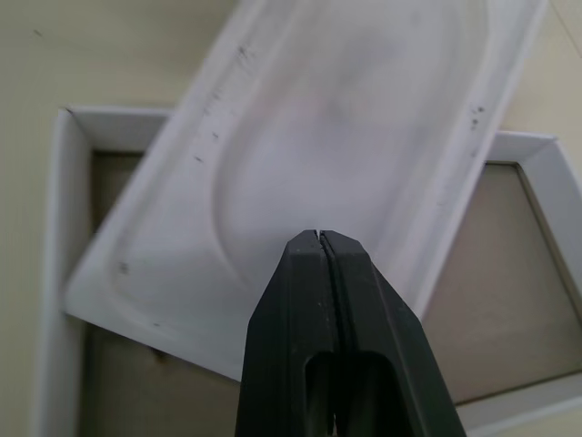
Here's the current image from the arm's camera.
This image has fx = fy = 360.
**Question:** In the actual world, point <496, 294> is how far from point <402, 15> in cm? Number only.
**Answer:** 11.0

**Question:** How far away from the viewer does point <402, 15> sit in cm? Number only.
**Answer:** 12.7

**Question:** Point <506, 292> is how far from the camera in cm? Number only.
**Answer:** 13.9

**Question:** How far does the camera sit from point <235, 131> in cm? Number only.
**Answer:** 10.3

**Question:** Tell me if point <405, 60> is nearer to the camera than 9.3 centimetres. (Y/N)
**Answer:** N

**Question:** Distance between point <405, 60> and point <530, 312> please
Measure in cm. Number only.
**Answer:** 10.9

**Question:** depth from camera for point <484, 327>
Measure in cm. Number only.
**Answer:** 12.9

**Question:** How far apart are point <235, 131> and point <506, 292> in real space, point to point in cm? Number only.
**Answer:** 12.0

